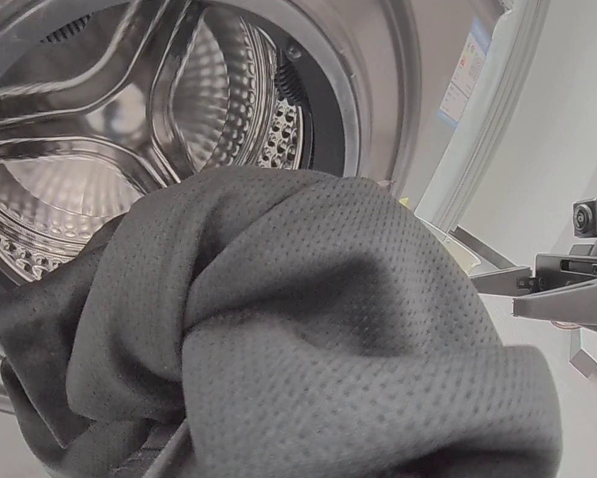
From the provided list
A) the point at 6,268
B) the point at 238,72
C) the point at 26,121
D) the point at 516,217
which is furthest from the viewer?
the point at 516,217

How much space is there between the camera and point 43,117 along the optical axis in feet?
1.000

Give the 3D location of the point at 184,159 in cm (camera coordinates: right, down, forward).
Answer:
(-18.5, -12.9, 48.0)

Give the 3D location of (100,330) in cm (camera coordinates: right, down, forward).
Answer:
(-5.2, 2.6, 7.2)

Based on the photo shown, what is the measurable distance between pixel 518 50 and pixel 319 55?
2052mm

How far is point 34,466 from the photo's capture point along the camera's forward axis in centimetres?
24.2

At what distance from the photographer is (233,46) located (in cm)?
43.0

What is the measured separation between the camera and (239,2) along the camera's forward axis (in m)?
0.134

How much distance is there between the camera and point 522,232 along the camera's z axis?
202.7 cm

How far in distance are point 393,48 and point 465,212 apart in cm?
237.2

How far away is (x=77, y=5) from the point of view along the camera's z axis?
90mm

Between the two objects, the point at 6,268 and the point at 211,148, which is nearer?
the point at 6,268

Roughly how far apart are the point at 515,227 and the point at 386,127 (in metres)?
2.306

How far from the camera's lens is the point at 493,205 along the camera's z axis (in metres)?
2.137

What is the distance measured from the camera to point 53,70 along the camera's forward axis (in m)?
0.280

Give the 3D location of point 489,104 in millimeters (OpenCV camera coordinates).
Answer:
(1069, -706, 1531)

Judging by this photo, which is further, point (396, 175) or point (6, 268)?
point (396, 175)

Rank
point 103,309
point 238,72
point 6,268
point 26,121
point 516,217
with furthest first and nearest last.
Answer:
point 516,217, point 238,72, point 26,121, point 6,268, point 103,309

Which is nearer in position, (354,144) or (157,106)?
(354,144)

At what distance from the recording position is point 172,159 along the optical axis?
0.460 m

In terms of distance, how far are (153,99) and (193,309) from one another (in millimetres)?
407

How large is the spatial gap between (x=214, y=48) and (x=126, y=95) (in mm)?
157

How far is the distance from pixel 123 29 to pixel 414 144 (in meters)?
0.372
